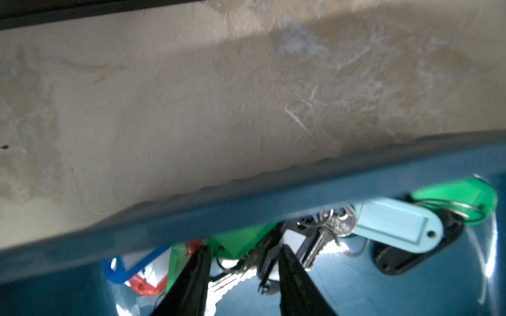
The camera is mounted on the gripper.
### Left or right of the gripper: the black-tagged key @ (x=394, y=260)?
Right, as far as I can tell.

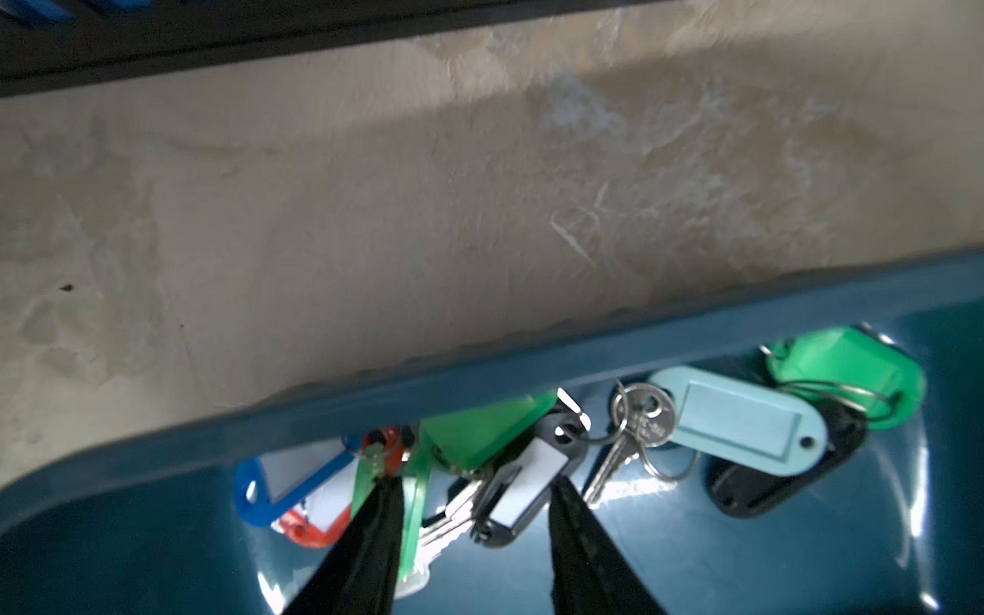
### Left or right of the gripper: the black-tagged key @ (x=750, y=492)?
Right, as far as I can tell.

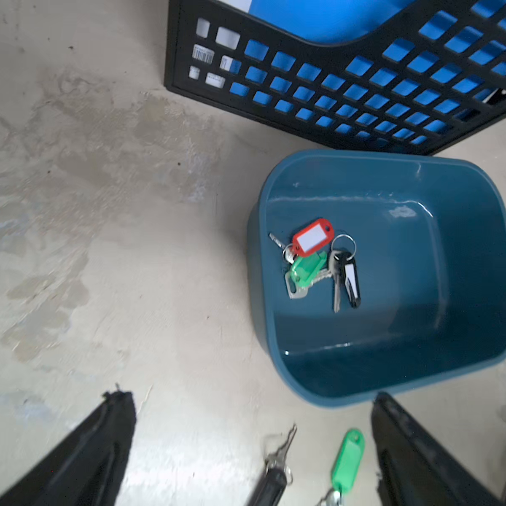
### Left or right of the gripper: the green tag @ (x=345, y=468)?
Right, as far as I can tell.

